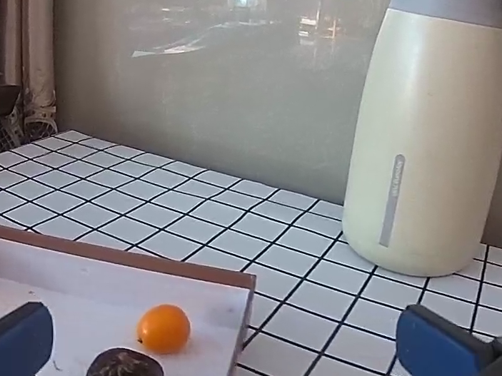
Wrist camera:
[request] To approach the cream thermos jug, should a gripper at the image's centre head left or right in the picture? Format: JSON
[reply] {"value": "right"}
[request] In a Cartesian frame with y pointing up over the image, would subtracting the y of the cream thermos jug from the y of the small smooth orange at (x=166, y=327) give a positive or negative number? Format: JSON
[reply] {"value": "negative"}
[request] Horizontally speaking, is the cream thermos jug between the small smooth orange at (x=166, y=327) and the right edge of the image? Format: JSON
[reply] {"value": "yes"}
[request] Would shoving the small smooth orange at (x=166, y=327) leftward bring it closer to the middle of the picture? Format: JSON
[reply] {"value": "no"}
